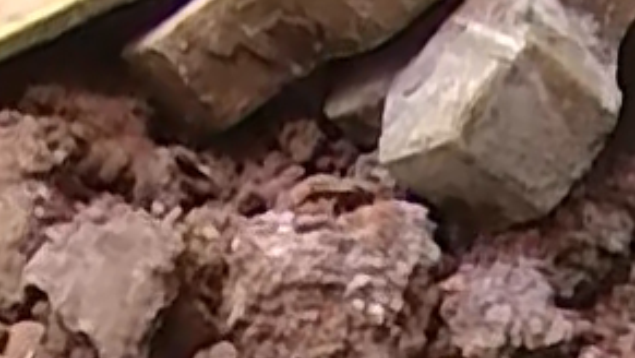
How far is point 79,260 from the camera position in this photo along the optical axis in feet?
1.85

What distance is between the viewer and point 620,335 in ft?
1.93

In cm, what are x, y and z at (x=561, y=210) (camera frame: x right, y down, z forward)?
(11.0, 1.4, 58.1)

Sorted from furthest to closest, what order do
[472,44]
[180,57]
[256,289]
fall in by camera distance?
[180,57], [472,44], [256,289]

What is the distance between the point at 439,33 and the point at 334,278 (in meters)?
0.15

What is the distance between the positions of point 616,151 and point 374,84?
130mm

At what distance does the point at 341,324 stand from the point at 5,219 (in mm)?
182

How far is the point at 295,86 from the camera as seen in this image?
69.1cm

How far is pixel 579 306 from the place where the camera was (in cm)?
59.6

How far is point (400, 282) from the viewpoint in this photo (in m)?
0.54

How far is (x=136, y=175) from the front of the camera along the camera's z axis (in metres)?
0.68

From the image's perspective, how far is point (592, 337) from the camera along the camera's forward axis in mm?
581

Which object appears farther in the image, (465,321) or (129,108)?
(129,108)

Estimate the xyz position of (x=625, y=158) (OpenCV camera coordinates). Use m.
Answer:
(0.157, -0.010, 0.655)

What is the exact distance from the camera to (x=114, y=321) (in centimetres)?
54.8

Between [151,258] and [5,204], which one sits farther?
[5,204]

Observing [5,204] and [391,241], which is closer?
[391,241]

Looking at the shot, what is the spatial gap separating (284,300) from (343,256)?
30 mm

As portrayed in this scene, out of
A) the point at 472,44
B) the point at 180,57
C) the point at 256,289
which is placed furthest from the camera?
the point at 180,57

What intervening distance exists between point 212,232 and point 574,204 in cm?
18.5

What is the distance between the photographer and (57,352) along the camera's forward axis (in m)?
0.59

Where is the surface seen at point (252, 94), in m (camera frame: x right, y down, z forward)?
(-0.035, -0.045, 0.694)

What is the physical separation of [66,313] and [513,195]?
199 millimetres
